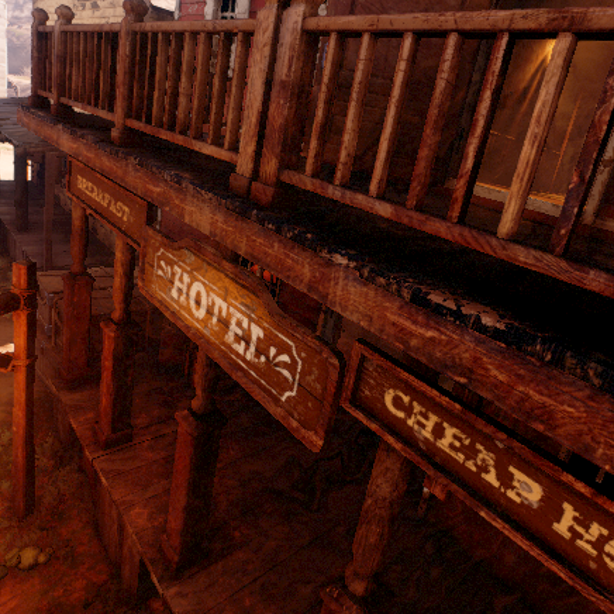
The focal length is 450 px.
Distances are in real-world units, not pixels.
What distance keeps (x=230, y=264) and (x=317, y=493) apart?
14.2 feet

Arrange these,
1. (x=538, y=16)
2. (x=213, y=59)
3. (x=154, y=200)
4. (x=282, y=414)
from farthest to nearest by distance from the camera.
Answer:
(x=213, y=59)
(x=154, y=200)
(x=282, y=414)
(x=538, y=16)

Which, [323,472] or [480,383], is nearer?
[480,383]

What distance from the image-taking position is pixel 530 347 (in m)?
1.27

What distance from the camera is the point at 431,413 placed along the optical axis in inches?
65.5

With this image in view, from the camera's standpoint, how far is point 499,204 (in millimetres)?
4527

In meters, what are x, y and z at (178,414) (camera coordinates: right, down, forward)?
(-1.15, 0.96, 4.29)

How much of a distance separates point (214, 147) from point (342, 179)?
109cm

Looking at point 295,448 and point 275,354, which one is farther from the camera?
point 295,448

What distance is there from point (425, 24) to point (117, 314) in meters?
4.87

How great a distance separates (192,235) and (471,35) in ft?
28.4

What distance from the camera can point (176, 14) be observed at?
8967mm

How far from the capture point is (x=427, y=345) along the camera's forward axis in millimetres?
1567

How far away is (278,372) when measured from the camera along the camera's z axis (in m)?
2.27

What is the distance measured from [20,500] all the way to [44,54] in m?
5.36

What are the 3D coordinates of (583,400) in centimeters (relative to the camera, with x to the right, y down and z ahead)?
(76, 25, 121)

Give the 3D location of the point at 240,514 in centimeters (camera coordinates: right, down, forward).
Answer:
(-74, 235, 547)

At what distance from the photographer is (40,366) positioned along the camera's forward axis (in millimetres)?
8695

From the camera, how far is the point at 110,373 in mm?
5671

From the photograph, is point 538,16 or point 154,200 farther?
point 154,200

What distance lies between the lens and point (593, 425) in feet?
3.93

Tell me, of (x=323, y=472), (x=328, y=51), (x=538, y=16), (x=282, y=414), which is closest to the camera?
(x=538, y=16)

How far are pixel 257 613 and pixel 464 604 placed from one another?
2.12 m
